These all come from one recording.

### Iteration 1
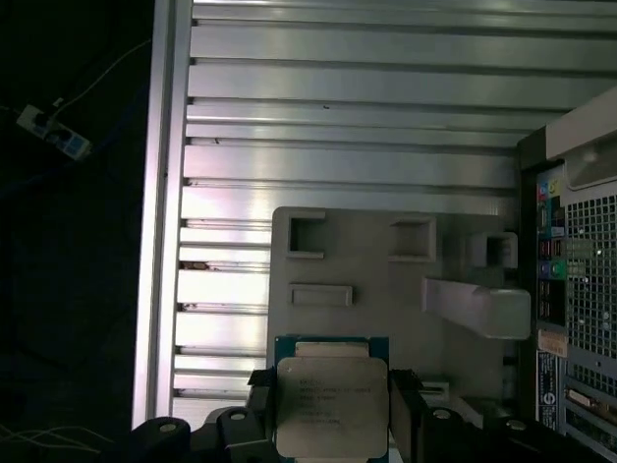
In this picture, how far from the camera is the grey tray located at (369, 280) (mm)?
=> Looks like 358 mm.

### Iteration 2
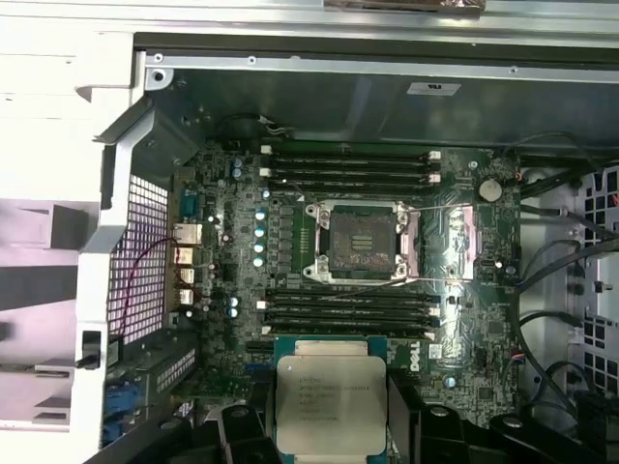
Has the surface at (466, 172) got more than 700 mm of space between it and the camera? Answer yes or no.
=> No

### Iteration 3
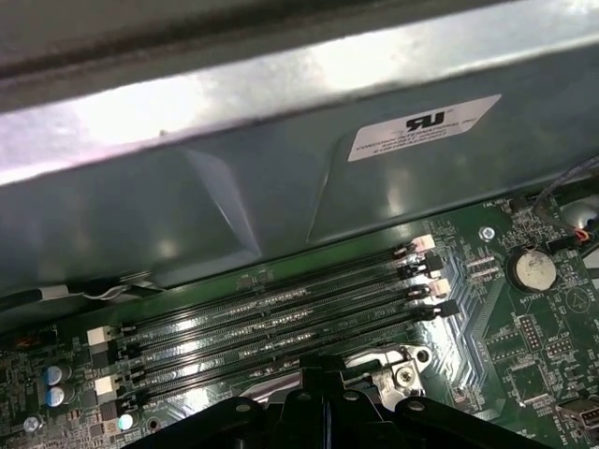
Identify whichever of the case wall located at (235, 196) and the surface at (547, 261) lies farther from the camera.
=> The surface at (547, 261) is the more distant one.
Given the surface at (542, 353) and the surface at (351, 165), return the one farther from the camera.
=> the surface at (542, 353)
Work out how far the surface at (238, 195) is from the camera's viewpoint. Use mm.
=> That's 89 mm.
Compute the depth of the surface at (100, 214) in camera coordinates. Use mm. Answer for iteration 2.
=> Roughly 213 mm.

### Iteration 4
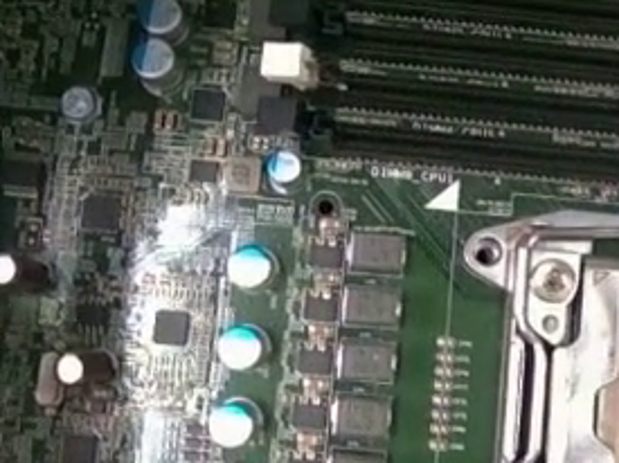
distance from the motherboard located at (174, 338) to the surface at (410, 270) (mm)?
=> Straight line: 48 mm.
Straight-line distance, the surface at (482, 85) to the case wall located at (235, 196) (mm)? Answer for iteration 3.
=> 57 mm
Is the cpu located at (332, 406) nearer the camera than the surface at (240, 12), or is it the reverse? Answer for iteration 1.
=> The cpu located at (332, 406) sits closer.
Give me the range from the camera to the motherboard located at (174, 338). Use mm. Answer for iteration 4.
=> Approximately 178 mm.
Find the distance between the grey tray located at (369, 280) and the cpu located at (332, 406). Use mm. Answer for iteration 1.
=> Straight line: 222 mm.
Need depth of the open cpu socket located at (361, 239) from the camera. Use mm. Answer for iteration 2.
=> About 344 mm.
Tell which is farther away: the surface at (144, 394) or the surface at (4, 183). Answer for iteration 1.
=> The farther one is the surface at (4, 183).
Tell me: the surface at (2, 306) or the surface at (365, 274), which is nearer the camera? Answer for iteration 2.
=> The surface at (2, 306) is closer to the camera.
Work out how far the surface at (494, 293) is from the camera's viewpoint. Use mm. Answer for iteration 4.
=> It's roughly 174 mm from the lens.
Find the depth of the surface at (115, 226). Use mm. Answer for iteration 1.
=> I'd say 1180 mm.
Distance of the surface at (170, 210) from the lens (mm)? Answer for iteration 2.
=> That's 317 mm.
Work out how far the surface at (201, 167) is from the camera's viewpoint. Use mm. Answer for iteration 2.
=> Its depth is about 352 mm.
